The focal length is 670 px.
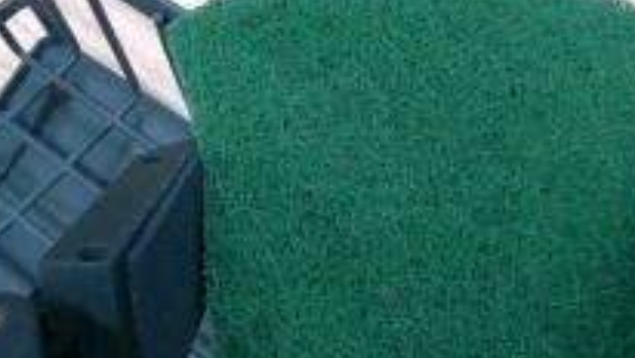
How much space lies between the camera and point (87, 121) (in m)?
0.217

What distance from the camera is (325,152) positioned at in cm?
8.2

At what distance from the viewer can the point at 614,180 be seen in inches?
3.22

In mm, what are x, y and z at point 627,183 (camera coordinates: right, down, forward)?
(40, 1, 83)

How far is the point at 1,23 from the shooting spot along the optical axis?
207 mm

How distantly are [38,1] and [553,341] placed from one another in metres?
0.197

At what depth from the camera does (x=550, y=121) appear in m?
0.082

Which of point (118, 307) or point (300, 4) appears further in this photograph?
point (300, 4)

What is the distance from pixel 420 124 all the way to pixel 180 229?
0.032 metres

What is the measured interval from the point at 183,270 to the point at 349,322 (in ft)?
0.070

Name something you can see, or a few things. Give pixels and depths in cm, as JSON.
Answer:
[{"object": "green scouring sponge", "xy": [423, 242], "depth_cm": 7.9}]

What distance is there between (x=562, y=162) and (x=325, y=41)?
34 mm

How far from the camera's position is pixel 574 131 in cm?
8.2

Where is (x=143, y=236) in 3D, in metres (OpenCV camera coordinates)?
(-0.018, 0.006, 0.073)

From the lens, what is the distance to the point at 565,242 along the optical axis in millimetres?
78

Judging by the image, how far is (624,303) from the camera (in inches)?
3.09
